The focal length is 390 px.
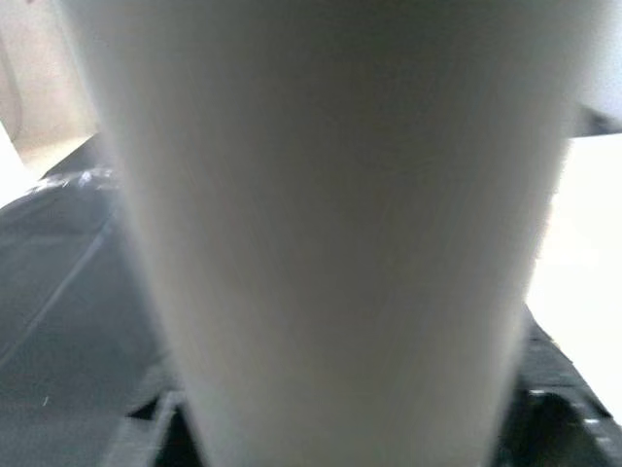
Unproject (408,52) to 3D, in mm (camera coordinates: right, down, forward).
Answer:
(10, -18, 39)

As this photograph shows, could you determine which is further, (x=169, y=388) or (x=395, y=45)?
(x=169, y=388)

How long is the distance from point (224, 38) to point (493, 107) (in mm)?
29

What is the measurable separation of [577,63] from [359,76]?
0.03 meters

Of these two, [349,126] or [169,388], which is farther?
[169,388]

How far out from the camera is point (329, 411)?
0.06m

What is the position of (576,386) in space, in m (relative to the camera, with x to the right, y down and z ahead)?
(0.043, 0.025, 0.062)

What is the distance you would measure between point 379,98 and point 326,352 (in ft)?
0.11

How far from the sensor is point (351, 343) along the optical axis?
51mm

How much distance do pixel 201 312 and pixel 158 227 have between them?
0.01 metres

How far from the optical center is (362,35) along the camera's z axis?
39 mm

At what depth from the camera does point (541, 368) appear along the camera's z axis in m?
0.06

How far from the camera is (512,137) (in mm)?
43

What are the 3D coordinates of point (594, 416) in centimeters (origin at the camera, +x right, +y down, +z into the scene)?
(4.3, 2.8, 5.9)

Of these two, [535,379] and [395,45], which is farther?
[535,379]

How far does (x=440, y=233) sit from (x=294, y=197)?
0.02 metres

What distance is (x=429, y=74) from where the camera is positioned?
0.04 metres

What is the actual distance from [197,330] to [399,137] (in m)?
0.04

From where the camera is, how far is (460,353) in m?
0.05

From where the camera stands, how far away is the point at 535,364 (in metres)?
0.06

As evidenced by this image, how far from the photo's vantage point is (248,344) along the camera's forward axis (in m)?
0.06
